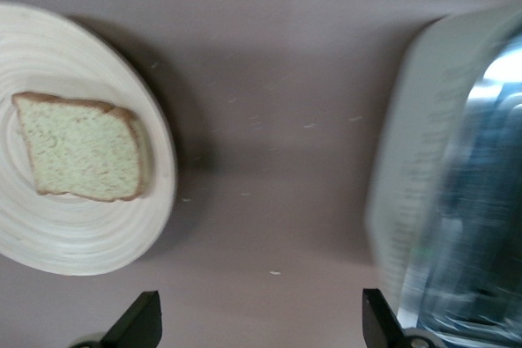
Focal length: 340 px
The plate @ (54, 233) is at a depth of four hundred twenty-four millimetres.
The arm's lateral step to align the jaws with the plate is two hundred seventy-five millimetres left.
